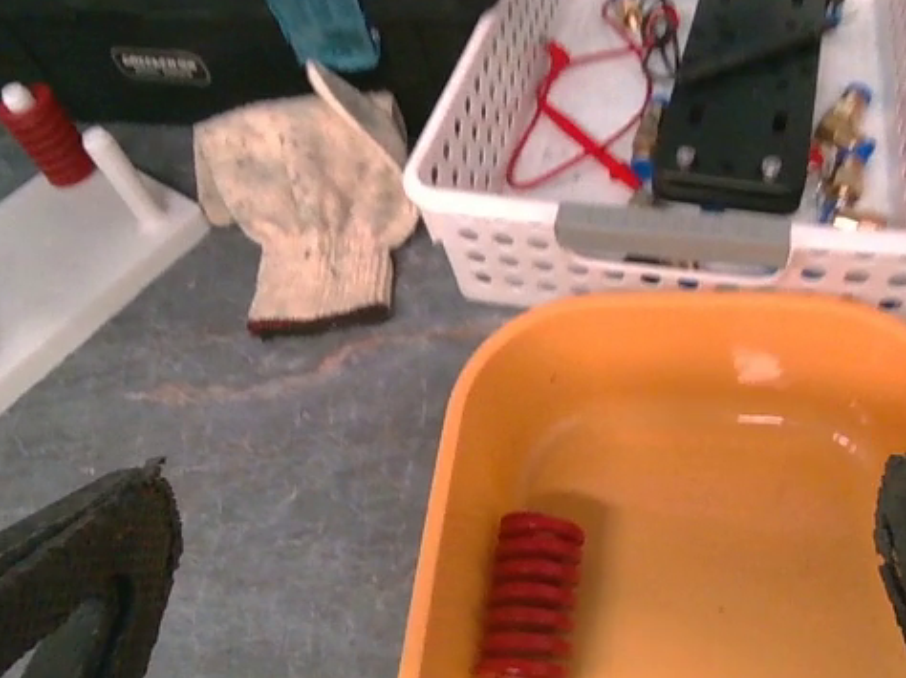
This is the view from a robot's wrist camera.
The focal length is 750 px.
Is the tool tip left of the orange tray near <696, 342>? Return a boolean.
Answer:
true
Measure the sideways offset of the loose red spring near <530, 600> from the jaws. Use millimetres. Leave out the unit. Positive means right.
Answer:
7
By how much, and which way, is the white basket near <754, 237> off to the side of the gripper, in millimetres? Leave out the unit. Count right as positive.
Answer:
80
Would a 400 mm advance of the TCP along its approach vector fall short of the beige work glove near <304, 209>? Return a boolean.
Answer:
false
Left or right of the claw is the beige work glove near <304, 209>?
Answer:
left
What's the forward offset of the orange tray near <696, 342> from the fingertips along the tool axis, in millimetres? Leave out the unit.
Answer:
149
